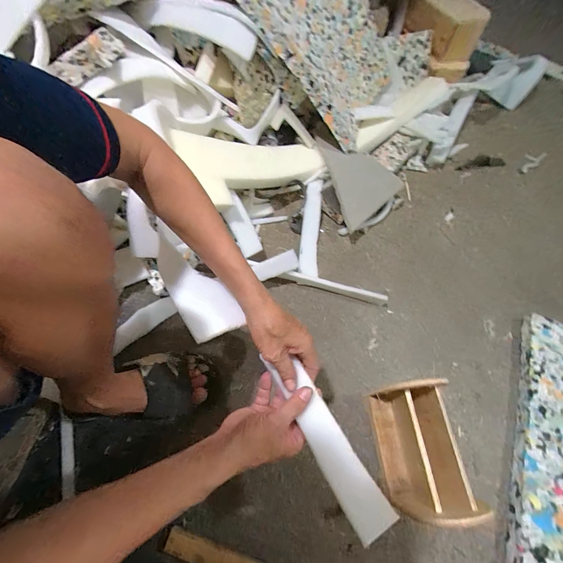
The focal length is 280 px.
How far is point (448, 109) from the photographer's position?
871 millimetres

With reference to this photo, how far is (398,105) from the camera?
0.84m

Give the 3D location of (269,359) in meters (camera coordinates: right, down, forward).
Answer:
(-0.015, 0.097, 0.343)

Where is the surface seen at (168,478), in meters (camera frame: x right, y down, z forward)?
(-0.112, 0.197, 0.275)

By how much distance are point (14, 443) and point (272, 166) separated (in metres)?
0.73

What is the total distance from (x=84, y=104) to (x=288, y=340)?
12.04 inches

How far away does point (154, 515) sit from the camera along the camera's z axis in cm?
25.3

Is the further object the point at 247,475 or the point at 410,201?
the point at 410,201

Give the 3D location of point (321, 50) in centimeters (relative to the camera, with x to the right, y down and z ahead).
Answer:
(10.5, -61.4, 73.3)

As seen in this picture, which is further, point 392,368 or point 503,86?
point 503,86

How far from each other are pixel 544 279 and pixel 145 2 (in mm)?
1107

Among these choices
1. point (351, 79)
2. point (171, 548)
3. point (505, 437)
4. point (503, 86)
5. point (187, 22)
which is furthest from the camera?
point (503, 86)

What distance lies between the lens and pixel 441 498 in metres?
0.37

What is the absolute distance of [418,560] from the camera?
43.4 centimetres

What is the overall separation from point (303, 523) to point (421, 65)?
4.220ft

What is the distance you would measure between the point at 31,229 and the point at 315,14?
34.22 inches

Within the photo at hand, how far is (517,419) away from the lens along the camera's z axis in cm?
52.6

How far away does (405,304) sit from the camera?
2.059 feet

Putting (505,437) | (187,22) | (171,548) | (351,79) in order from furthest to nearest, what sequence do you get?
(351,79)
(187,22)
(505,437)
(171,548)

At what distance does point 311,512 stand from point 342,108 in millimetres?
935

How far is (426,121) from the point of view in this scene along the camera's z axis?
82.9cm

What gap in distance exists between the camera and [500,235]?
0.73 metres

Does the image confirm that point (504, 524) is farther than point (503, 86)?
No
